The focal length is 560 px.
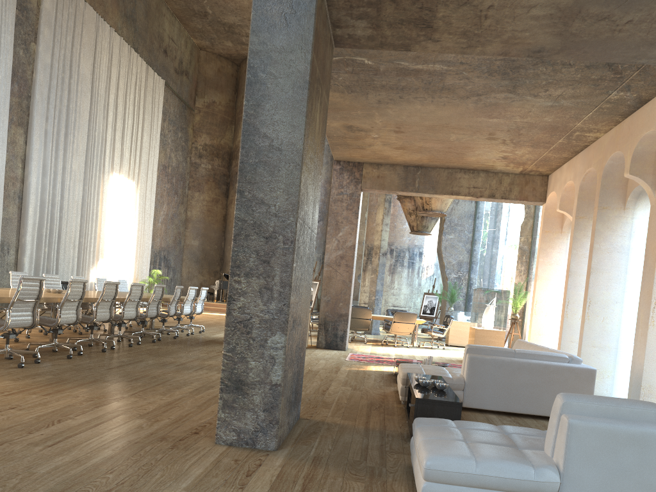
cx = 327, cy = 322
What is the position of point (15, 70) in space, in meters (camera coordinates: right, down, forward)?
(-7.48, -6.02, 13.48)

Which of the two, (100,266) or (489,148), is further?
(100,266)

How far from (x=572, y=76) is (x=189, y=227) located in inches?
848

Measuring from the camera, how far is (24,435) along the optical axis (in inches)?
148

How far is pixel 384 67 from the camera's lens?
665 cm

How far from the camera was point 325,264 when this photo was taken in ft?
37.9

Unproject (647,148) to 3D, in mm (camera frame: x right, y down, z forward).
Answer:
(4083, -2218, 7183)

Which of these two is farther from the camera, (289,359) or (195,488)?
(289,359)

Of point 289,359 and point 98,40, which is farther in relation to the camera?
point 98,40

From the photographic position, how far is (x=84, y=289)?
746 cm

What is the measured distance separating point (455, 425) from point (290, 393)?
1319 mm

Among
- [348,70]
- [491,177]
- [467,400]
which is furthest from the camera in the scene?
[491,177]

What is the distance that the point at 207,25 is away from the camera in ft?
75.3

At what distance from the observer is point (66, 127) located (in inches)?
610

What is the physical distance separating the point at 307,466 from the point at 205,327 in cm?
1125

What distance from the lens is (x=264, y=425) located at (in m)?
3.94

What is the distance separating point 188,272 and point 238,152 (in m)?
5.99

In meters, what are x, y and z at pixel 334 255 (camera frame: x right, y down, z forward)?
(0.12, -1.37, 11.54)

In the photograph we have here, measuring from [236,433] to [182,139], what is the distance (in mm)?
22946

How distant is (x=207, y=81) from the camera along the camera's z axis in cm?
2563

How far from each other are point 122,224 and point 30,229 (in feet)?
16.6

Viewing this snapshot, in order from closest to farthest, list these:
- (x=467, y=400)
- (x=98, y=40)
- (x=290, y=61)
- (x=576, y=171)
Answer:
(x=290, y=61)
(x=467, y=400)
(x=576, y=171)
(x=98, y=40)

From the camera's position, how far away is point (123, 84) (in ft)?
60.6
